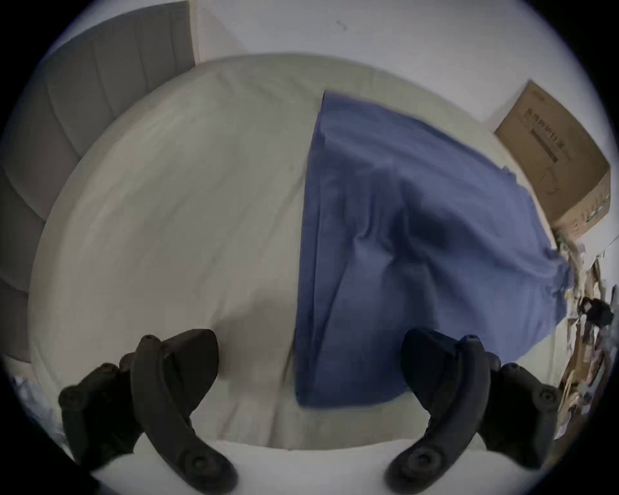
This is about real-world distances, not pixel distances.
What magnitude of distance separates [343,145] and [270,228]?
4.34 inches

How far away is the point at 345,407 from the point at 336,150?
199 millimetres

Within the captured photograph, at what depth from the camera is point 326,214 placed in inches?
5.01

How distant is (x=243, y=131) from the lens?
6.30 inches

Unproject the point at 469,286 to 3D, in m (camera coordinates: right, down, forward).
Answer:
(0.134, 0.032, 0.113)

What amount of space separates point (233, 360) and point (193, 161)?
167 mm

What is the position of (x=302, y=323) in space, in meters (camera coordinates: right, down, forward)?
(-0.004, 0.043, 0.099)

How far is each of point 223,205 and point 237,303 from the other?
7.1 cm

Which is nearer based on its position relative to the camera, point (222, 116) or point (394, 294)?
point (394, 294)

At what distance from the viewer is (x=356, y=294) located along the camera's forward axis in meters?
0.104

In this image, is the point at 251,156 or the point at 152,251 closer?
the point at 152,251

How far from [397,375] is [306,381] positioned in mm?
56

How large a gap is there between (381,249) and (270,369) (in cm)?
10.4

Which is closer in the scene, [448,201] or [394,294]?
[394,294]

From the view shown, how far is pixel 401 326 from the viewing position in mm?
98

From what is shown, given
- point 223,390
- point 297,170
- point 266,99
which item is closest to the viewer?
point 223,390

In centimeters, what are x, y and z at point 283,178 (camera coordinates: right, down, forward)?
(-2.1, -5.6, 13.8)

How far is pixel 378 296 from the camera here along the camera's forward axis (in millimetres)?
104

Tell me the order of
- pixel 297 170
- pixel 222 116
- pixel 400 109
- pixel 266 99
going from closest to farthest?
pixel 297 170
pixel 222 116
pixel 266 99
pixel 400 109

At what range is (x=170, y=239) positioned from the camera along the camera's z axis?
0.351 ft

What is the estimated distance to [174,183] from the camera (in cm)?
12.6

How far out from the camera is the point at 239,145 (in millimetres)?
150

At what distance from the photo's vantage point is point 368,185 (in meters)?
0.139
